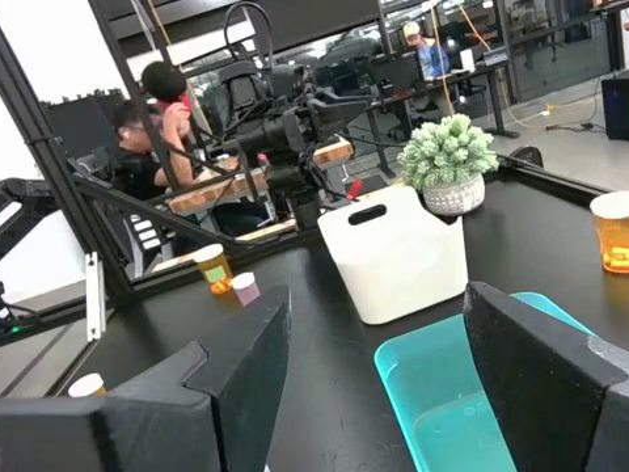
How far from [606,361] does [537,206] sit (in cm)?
57.9

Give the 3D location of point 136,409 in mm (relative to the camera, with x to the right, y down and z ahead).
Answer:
(-17, 16, 41)

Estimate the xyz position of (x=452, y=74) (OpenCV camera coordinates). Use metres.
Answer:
(1.368, -1.599, 4.112)

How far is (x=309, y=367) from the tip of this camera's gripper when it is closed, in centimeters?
32.4

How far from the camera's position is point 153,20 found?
4.201 m

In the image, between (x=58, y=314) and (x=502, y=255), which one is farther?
(x=58, y=314)

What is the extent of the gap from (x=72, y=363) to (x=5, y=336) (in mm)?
275

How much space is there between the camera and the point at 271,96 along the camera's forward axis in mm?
628

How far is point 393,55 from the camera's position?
164.45 inches

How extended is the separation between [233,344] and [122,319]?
28.57 inches

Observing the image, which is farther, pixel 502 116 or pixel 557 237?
pixel 502 116

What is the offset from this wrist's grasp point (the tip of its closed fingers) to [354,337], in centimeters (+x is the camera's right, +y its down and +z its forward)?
(2.2, 8.5, 32.5)

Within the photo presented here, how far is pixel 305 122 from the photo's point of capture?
1.887 feet

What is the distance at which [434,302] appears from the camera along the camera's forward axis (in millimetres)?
434

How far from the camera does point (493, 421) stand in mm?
279

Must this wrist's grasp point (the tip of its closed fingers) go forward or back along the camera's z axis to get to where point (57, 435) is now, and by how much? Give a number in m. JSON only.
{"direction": "back", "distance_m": 0.071}

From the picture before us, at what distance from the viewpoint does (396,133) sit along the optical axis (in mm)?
4554

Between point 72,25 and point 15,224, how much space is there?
3393 mm

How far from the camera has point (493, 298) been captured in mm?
93

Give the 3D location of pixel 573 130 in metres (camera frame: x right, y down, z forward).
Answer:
(2.421, -0.988, 3.798)

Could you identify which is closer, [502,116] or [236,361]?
[236,361]

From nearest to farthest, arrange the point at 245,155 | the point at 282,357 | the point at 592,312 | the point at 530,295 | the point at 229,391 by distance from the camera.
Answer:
the point at 229,391, the point at 282,357, the point at 530,295, the point at 592,312, the point at 245,155

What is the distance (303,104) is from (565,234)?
0.376 m

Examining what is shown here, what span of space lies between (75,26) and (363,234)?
3830 millimetres

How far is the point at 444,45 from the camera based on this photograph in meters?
4.158

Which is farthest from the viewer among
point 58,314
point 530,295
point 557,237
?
point 58,314

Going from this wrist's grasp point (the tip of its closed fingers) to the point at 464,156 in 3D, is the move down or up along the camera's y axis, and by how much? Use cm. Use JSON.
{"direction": "up", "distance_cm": 12.9}
